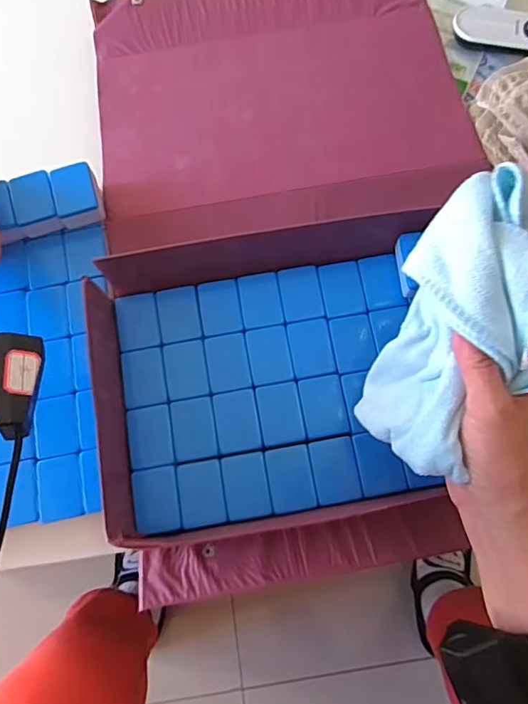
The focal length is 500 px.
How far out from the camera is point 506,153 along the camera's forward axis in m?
0.477

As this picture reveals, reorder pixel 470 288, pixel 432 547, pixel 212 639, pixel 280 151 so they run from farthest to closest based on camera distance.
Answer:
pixel 212 639 > pixel 280 151 > pixel 432 547 > pixel 470 288

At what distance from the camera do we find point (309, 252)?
43.2 cm

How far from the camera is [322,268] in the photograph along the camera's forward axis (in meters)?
0.443

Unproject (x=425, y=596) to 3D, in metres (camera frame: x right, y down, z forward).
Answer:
(0.231, 0.346, 0.702)

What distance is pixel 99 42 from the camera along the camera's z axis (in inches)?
21.54

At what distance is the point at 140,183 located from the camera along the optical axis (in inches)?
19.00

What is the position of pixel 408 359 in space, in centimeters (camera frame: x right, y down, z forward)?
(9.6, 0.4, 32.6)

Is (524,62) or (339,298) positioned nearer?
(339,298)

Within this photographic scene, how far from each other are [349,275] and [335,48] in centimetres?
26.9

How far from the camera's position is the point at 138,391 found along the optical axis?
41.8 cm

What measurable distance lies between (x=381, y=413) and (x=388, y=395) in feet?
0.042

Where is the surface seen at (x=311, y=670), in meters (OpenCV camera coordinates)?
(0.071, 0.465, 0.729)

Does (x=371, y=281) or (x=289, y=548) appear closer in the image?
(x=289, y=548)

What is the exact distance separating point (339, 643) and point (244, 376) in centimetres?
52.9

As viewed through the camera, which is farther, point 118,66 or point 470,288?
point 118,66

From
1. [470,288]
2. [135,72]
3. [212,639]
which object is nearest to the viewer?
[470,288]

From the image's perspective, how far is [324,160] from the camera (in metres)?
0.475

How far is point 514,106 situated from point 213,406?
0.403m

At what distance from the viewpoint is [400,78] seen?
51.0 centimetres

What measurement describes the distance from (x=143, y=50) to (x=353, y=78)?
0.753ft

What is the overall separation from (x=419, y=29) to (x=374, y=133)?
156 mm

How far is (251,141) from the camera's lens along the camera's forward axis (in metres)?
0.482
